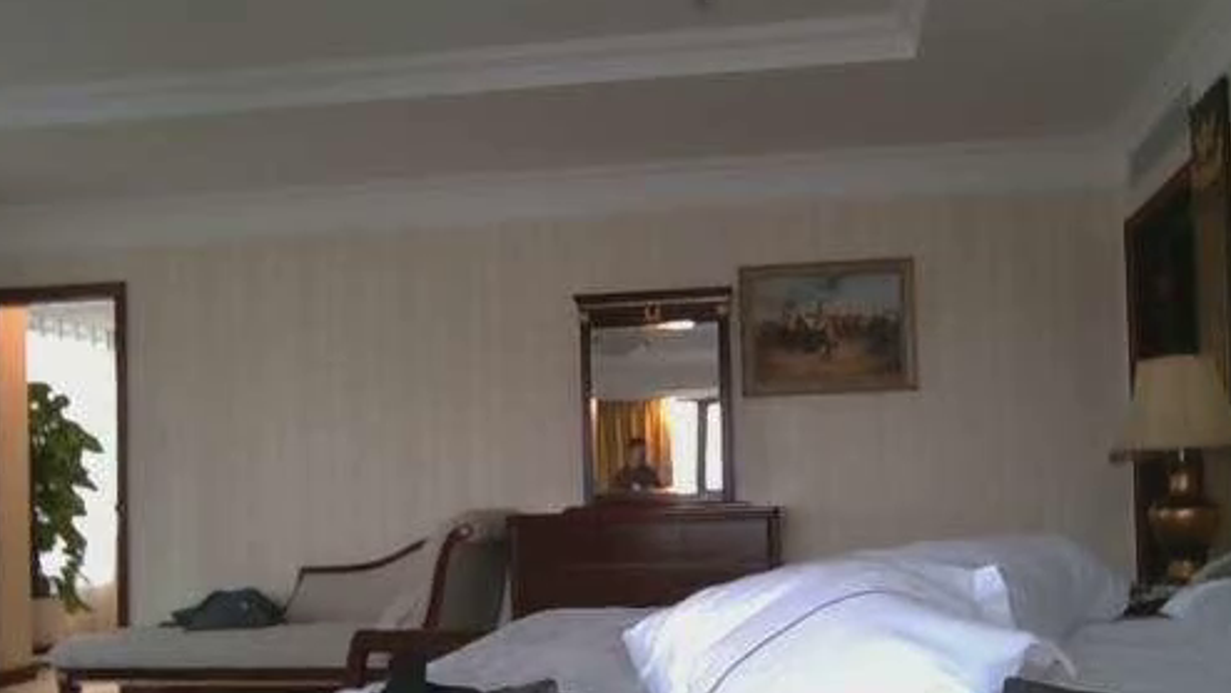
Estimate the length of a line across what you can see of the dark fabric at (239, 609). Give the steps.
True size ~ 43.4 cm
Edges: (180, 609), (282, 609)
Size in pixels = 282 - 180 = 102 px
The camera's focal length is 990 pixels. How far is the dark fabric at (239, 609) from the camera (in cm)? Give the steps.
Depth = focal length * true size / size in pixels = 990 * 43.4 / 102 = 421.2 cm
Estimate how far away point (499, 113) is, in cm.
374.6
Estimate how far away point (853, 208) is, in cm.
431.5
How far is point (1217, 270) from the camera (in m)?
3.170
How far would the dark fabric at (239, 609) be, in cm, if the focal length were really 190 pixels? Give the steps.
Depth = focal length * true size / size in pixels = 190 * 43.4 / 102 = 80.8 cm
